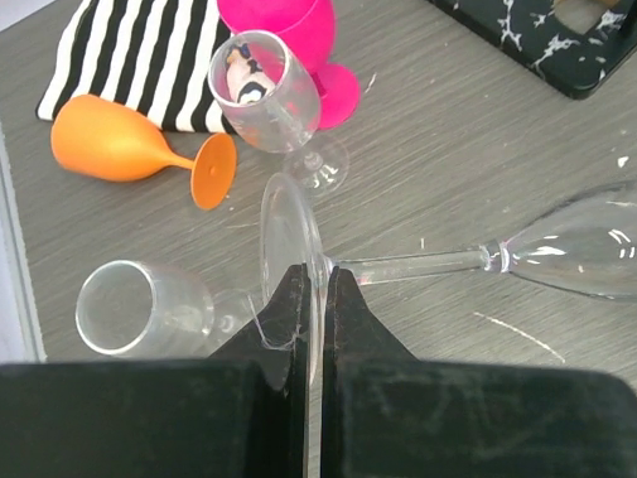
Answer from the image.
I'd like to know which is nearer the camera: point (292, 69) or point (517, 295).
point (292, 69)

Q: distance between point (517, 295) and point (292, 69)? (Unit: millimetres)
262

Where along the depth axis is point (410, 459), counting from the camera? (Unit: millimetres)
31

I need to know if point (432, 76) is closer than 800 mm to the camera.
Yes.

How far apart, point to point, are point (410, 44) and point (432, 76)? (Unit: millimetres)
44

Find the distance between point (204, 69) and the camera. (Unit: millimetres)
541

